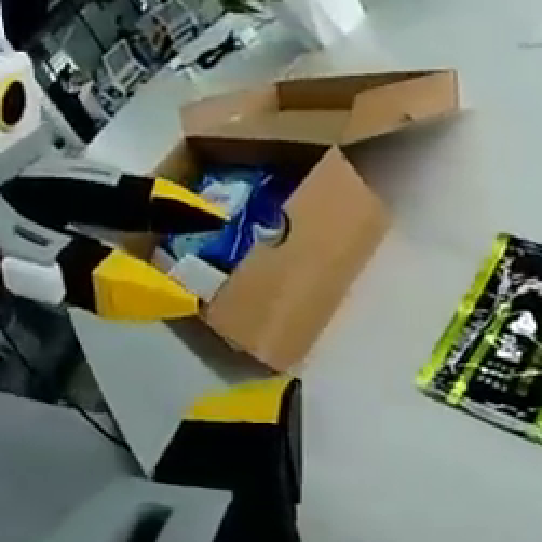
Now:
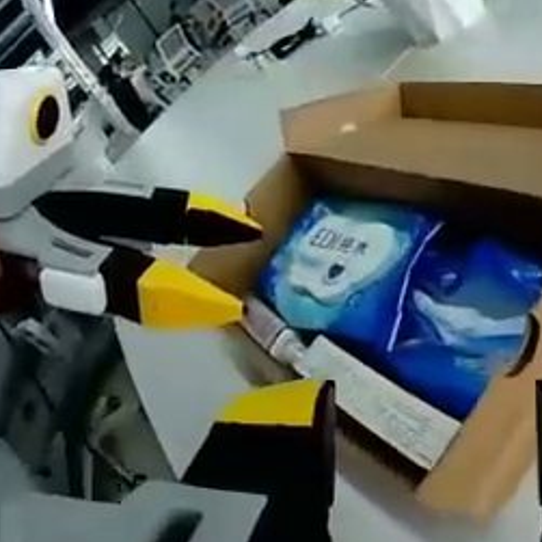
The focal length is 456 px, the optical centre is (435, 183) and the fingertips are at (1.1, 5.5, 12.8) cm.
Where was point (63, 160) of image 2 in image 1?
[30, 148]
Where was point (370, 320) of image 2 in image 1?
[222, 242]
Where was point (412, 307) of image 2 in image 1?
[249, 232]
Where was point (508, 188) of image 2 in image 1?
[300, 143]
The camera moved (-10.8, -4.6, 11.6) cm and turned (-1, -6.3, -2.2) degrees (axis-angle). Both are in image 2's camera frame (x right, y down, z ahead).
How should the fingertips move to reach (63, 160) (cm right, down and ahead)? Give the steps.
Same point in image 1: (30, 148)
Lens distortion: too large to triangulate
Estimated depth ≈ 19.1 cm
Right of the camera ≈ -20.7 cm
Down from the camera ≈ -1.3 cm
From the fingertips = (right, down, depth) - fingertips = (-20.7, -1.3, 19.1) - (1.1, 5.5, 12.8) = (-21.8, -6.8, 6.3) cm
Between the fingers? no
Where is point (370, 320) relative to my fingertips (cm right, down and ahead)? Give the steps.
Same point in image 1: (222, 242)
Lens distortion: large, but it has little effect on this depth
Corrected for the turn = (222, 242) rotated by (1, 6.3, 2.2) degrees = (279, 225)
Shift in y = 225 - 320 = -95 px
Pixels from centre = 225 - 183 = 42 px
Depth = (focal length * move down - pixels from centre * move ahead) / shift = (456 * (-4.6) - 42 * 11.6) / (-95) = (-2097.6 - 487.2) / (-95) = -2584.8 / (-95) = 27.2 cm
Right of the camera ≈ -4.0 cm
Down from the camera ≈ 8.5 cm
From the fingertips = (right, down, depth) - fingertips = (-4.0, 8.5, 27.2) - (1.1, 5.5, 12.8) = (-5.1, 3.0, 14.4) cm
Between the fingers? no
